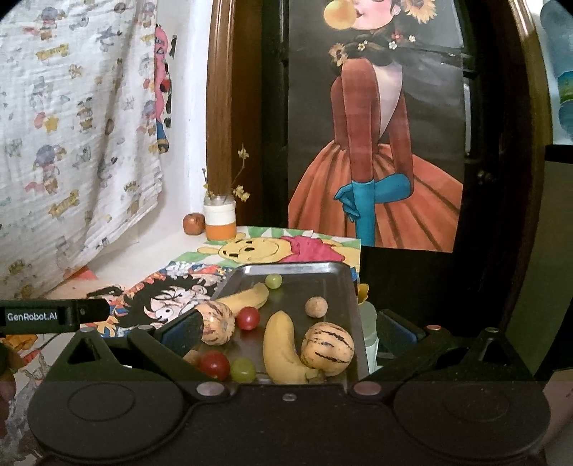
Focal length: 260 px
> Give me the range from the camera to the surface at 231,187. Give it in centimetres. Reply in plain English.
The distance between the lens and the surface at 231,187 is 72.6cm.
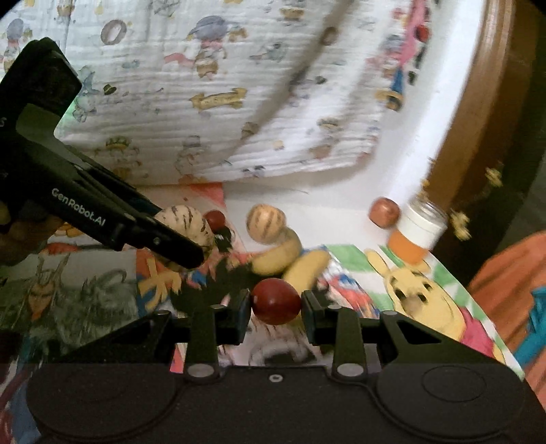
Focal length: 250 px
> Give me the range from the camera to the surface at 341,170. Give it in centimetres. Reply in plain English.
The distance between the lens and the surface at 341,170 is 47.1cm.
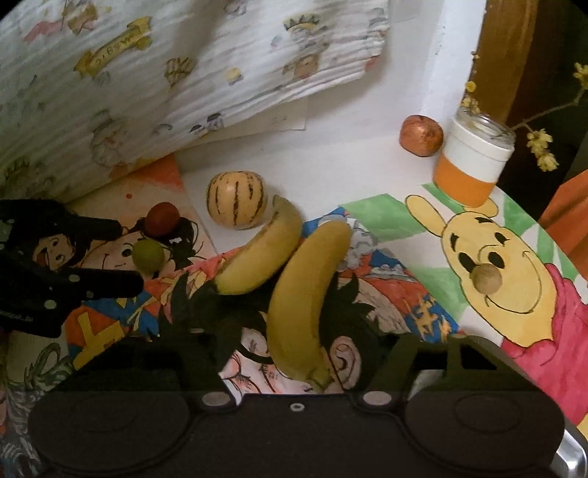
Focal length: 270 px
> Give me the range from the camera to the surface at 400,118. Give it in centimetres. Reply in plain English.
The distance between the lens and the surface at 400,118 is 37.5cm.
